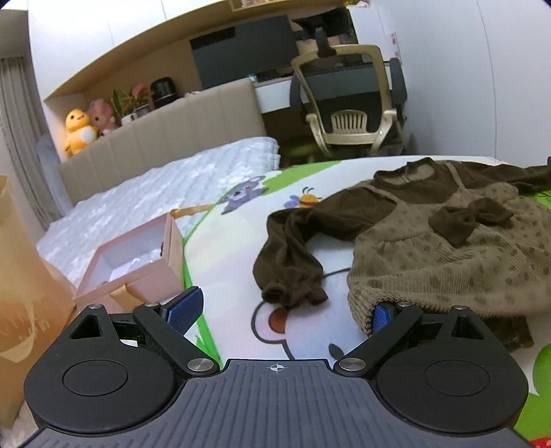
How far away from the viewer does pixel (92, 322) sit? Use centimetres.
approx. 7.6 centimetres
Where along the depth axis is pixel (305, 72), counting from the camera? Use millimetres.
approx. 1167 millimetres
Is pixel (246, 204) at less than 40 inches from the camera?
yep
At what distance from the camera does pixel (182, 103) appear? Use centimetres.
approx. 124.7 centimetres
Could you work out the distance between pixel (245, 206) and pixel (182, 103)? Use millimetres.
approx. 1067 millimetres
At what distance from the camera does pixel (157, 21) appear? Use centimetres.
approx. 105.3 centimetres
